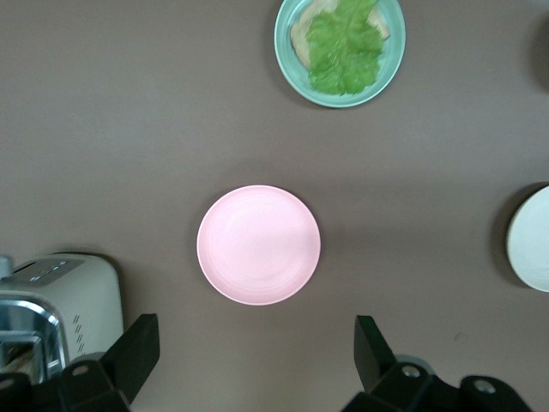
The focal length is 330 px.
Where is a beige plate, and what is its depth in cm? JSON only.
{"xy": [533, 238], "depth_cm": 57.3}
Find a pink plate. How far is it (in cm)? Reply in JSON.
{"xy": [258, 245], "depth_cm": 55.8}
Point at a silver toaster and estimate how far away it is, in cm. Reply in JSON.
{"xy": [51, 300], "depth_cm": 39.3}
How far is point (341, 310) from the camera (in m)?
0.590
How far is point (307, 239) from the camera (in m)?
0.557
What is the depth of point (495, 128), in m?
0.554
